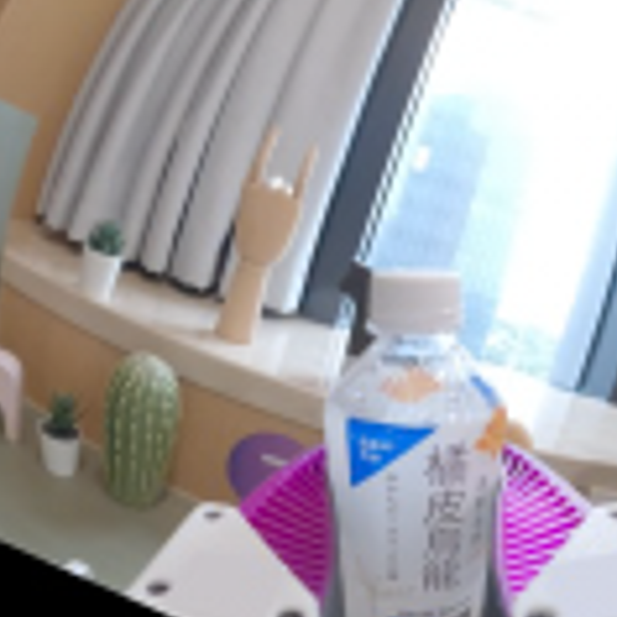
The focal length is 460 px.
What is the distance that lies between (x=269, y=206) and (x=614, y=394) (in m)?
0.931

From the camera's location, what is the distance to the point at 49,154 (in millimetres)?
889

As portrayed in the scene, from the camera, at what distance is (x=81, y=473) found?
49.6 centimetres

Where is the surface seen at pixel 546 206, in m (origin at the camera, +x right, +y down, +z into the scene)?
(0.607, -0.259, 1.044)

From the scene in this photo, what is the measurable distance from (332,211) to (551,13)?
2.888ft

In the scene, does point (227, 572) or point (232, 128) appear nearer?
point (227, 572)

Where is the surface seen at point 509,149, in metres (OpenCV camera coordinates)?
(0.506, -0.408, 1.040)

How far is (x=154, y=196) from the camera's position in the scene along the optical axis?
80.4 centimetres

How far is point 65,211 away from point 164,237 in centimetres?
23.0

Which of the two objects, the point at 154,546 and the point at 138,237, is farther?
the point at 138,237

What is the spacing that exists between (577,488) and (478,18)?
3.836 ft

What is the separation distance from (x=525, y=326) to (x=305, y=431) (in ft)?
2.671

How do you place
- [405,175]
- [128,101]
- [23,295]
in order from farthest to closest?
[405,175]
[128,101]
[23,295]

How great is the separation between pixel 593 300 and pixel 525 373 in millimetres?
275

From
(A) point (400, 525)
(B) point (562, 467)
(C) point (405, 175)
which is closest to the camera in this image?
(A) point (400, 525)

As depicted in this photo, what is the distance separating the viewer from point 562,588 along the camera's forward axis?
0.216 ft

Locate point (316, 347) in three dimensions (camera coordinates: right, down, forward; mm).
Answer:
(11, 62, 725)

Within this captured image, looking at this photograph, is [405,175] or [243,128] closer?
[243,128]

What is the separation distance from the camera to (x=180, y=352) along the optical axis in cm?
52.1

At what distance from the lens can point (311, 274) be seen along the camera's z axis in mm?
999

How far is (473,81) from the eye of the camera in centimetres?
103.1

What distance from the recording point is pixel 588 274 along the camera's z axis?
1050mm

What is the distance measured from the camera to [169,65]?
78.1 centimetres
